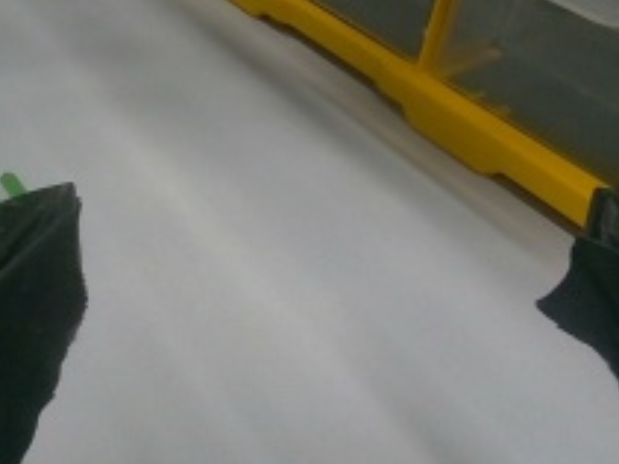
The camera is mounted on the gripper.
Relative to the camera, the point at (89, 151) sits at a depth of 28.8 centimetres.
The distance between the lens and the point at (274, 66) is 36.8 centimetres.
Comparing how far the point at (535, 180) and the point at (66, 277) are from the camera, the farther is the point at (535, 180).
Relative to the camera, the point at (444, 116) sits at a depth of 32.0 centimetres.
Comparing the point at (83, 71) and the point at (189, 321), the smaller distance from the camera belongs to the point at (189, 321).
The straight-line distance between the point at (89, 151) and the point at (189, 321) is 10.9 centimetres.
